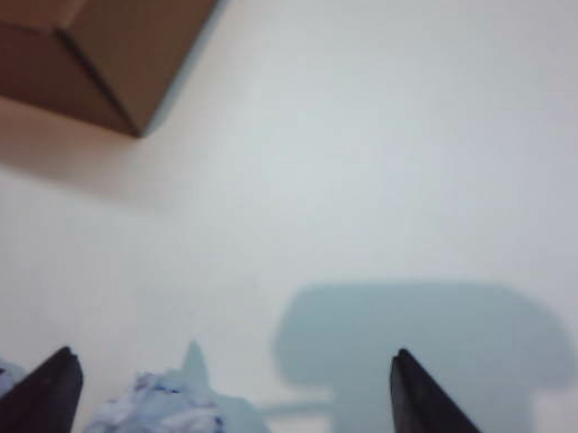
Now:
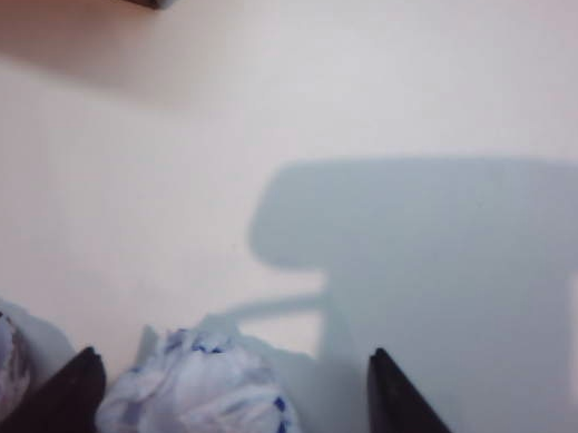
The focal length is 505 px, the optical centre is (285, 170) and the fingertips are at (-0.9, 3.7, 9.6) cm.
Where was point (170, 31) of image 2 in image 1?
[150, 154]
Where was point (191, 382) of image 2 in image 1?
[154, 413]
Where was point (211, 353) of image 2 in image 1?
[170, 393]
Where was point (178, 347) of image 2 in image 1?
[145, 387]
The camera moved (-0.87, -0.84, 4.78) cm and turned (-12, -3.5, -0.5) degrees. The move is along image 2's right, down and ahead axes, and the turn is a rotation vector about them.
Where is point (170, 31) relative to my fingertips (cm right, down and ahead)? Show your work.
Same point in image 1: (150, 154)
Lens distortion: small, but there's too little parallax to triangulate reliably
Depth by eye ≈ 14.1 cm
Right of the camera = (x - centre x) × depth / focal length = (170 - 285) × 14.1 / 505 = -3.2 cm
Down from the camera = (y - centre y) × depth / focal length = (31 - 170) × 14.1 / 505 = -3.9 cm
From the fingertips = (right, down, depth) - fingertips = (-3.2, -3.9, 14.1) - (-0.9, 3.7, 9.6) = (-2.3, -7.6, 4.5) cm
Between the fingers? no
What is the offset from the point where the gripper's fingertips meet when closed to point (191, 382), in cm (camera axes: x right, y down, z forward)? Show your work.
Same point in image 1: (154, 413)
Lens distortion: small
Without the rotation = (154, 413) rotated by (12, 3.5, 0.5) degrees = (193, 290)
Disparity in y = 290 - 382 = -92 px
Pixels from centre = 290 - 170 = 120 px
Depth = (focal length × move down - pixels from centre × move ahead) / disparity = (505 × (-0.84) - 120 × 4.78) / (-92) = (-424.2 - 573.6) / (-92) = -997.8 / (-92) = 10.8 cm
Right of the camera = (x - centre x) × depth / focal length = (191 - 285) × 10.8 / 505 = -2.0 cm
Down from the camera = (y - centre y) × depth / focal length = (382 - 170) × 10.8 / 505 = 4.5 cm
From the fingertips = (right, down, depth) - fingertips = (-2.0, 4.5, 10.8) - (-0.9, 3.7, 9.6) = (-1.1, 0.8, 1.2) cm
Between the fingers? maybe
